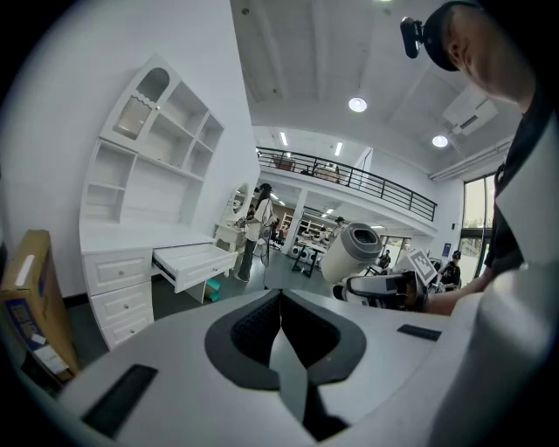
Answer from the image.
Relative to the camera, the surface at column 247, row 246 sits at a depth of 6.4 feet.
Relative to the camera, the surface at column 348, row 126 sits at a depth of 12.4 feet.
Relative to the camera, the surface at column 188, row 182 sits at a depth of 4.2 feet.
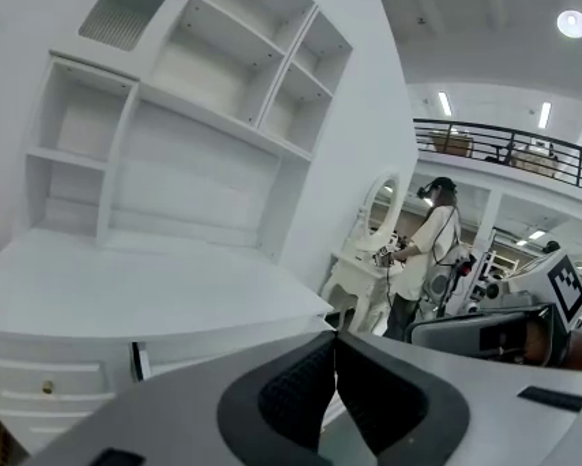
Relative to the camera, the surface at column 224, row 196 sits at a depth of 3.2 feet.
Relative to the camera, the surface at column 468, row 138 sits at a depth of 9.7 feet.
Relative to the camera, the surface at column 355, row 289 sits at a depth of 4.8 feet.
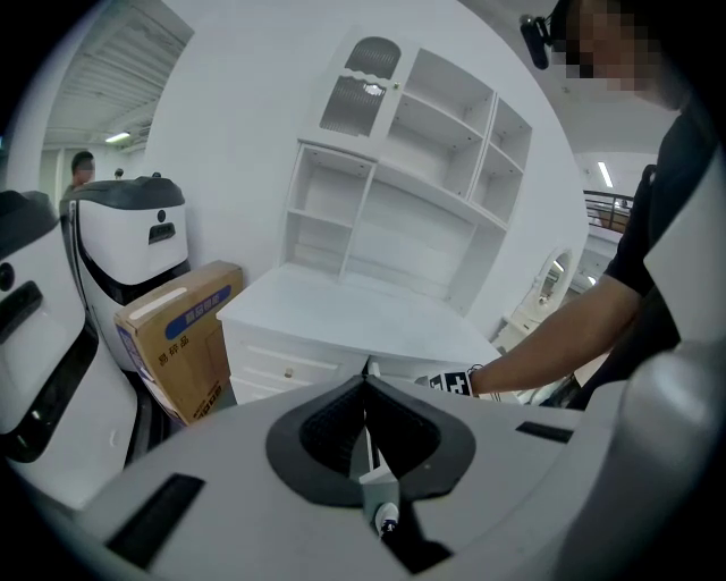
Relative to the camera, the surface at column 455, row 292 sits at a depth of 3.2 feet.
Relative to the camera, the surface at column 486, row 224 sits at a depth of 2.4 feet.
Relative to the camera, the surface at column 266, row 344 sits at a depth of 1.3 feet.
